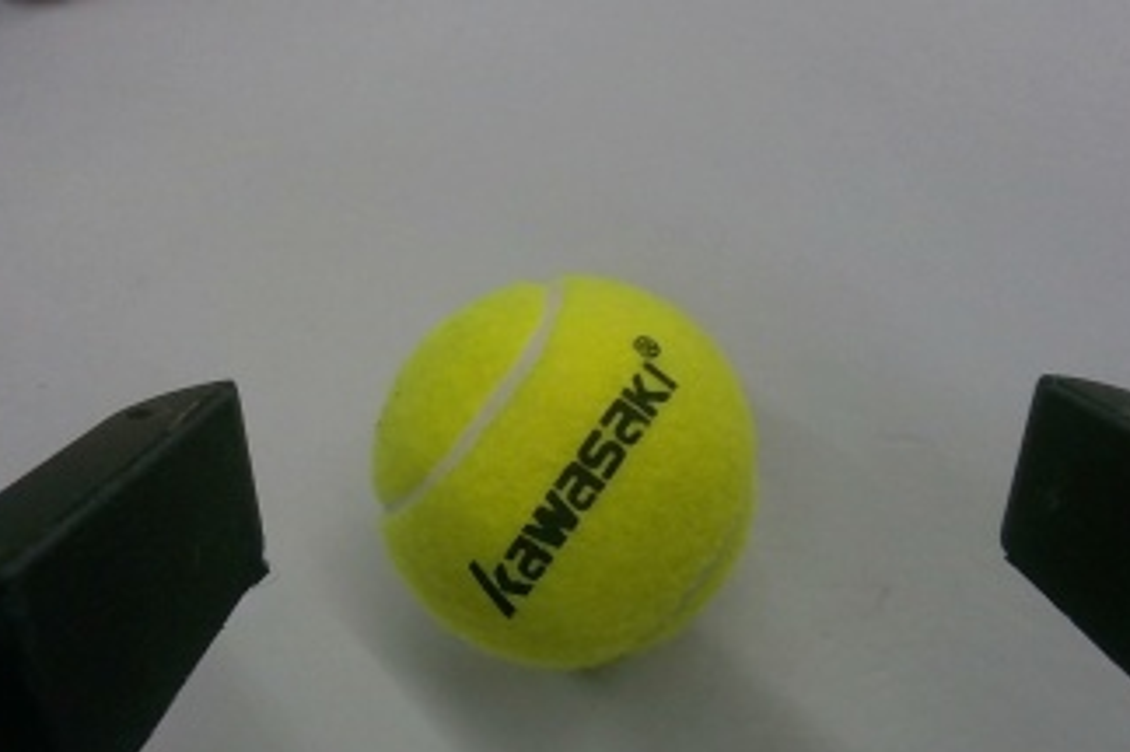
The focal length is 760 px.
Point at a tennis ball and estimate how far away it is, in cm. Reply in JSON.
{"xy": [565, 459], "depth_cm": 10.6}
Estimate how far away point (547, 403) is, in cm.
10.8
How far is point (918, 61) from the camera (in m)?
0.260
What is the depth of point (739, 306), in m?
0.202
